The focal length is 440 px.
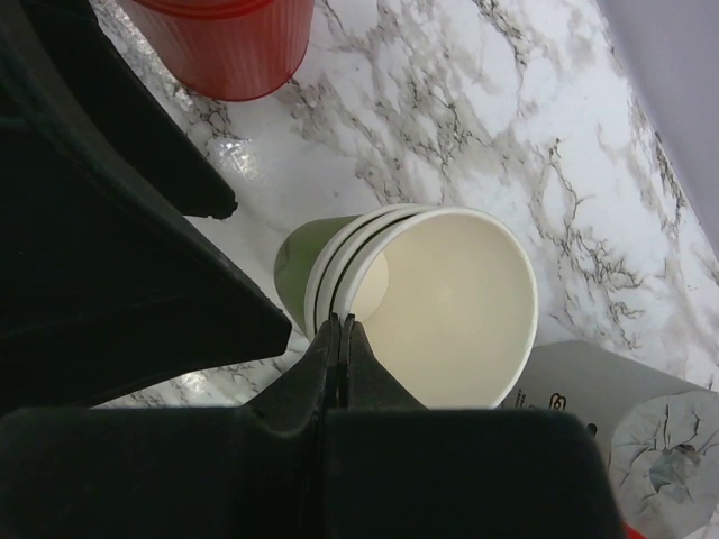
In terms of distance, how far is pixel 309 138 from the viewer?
31.3 centimetres

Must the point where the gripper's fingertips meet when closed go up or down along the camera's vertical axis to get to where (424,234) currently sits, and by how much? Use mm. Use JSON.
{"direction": "up", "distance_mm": 37}

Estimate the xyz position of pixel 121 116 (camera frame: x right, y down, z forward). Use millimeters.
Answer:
(-87, -56, 157)

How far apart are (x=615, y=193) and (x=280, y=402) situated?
14.72 inches

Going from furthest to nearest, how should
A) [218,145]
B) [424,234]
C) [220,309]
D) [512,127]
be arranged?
1. [512,127]
2. [218,145]
3. [424,234]
4. [220,309]

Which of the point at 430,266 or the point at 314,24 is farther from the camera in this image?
the point at 314,24

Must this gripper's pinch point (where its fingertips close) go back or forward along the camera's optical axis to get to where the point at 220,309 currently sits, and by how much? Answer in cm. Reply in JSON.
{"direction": "back", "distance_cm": 4.0}

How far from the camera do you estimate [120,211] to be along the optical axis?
0.269ft

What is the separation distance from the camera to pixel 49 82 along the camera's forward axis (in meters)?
0.072

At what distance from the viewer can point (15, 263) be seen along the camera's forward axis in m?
0.080

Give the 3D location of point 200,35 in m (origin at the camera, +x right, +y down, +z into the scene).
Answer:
(-0.069, -0.101, 0.186)

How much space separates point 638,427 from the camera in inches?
10.21

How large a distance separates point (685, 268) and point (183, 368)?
432mm

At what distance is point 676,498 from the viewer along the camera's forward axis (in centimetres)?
26.7

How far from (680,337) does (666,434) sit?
0.174 metres

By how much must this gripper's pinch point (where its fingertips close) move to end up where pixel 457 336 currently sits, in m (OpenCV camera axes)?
(0.050, 0.010, 0.056)

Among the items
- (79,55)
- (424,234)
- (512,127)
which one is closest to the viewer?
(79,55)

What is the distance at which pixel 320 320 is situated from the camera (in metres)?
0.163

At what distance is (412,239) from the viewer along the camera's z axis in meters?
0.210

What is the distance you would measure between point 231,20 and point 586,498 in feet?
0.669

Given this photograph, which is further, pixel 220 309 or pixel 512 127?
pixel 512 127

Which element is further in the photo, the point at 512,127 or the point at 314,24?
the point at 512,127

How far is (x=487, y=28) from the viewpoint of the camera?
32.7cm

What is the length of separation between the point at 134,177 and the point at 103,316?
0.101 feet

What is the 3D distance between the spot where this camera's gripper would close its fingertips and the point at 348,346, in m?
0.032

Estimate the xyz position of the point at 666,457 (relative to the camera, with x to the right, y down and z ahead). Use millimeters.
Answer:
(186, 113, 266)

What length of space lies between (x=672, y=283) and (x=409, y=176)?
25.9 centimetres
